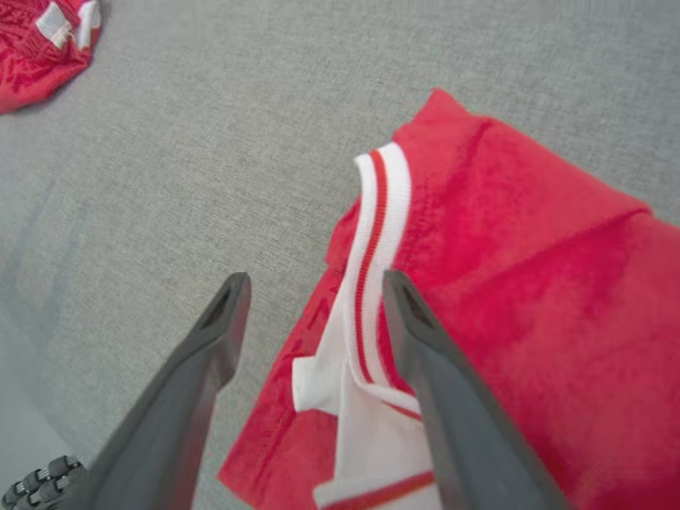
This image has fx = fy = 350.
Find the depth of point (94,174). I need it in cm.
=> Estimated at 22.5 cm.
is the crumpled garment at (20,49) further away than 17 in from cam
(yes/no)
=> no
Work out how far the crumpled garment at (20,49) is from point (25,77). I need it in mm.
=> Just about 28 mm.
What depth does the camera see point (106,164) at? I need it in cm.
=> About 22.3 cm from the camera.
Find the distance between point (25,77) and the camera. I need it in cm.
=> I'd estimate 25.7 cm.
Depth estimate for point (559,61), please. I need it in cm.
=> 16.1 cm from the camera.
